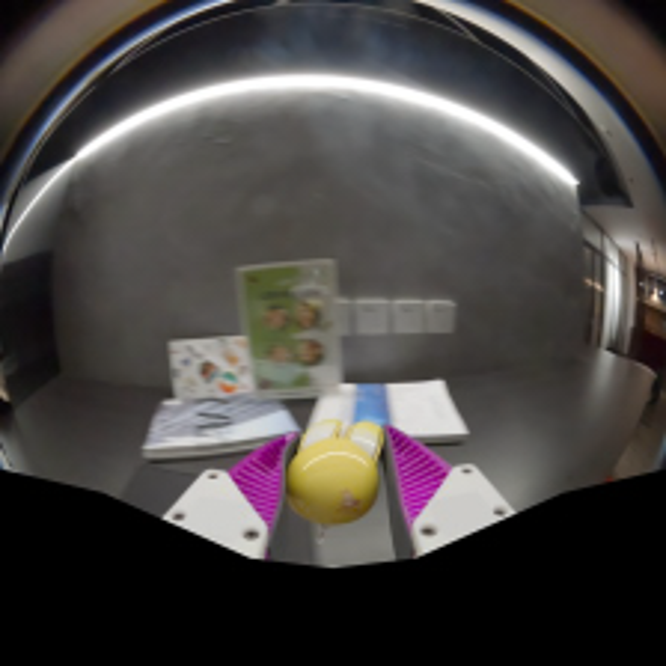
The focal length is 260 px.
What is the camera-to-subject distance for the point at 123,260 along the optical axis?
540 mm

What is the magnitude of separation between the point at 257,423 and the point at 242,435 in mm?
53

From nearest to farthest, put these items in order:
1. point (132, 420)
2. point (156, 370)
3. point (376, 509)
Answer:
1. point (376, 509)
2. point (132, 420)
3. point (156, 370)

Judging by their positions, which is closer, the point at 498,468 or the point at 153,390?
the point at 498,468

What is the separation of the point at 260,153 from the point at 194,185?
7.64 inches

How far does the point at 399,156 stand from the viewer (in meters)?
0.587

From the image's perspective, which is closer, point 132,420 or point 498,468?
point 498,468

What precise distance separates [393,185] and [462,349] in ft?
1.689

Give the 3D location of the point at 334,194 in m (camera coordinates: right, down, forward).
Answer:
(0.002, -0.347, 0.592)

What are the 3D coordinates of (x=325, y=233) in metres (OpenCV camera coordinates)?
(-0.020, -0.244, 0.611)

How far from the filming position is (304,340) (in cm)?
58.0

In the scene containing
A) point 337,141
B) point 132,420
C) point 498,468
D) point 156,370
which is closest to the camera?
point 498,468

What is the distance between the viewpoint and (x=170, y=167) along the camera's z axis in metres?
0.507

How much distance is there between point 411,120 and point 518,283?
0.642 meters

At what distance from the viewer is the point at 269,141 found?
0.535m

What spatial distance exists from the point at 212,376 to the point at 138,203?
21.85 inches

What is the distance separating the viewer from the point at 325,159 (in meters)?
0.568

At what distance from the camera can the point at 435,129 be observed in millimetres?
577

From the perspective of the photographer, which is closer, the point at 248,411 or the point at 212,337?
the point at 248,411

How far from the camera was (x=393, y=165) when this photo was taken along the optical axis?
592mm

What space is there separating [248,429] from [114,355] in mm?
547

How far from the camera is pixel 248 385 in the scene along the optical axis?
0.625 meters

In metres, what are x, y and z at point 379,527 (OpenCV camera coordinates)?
(0.057, 0.247, 0.254)
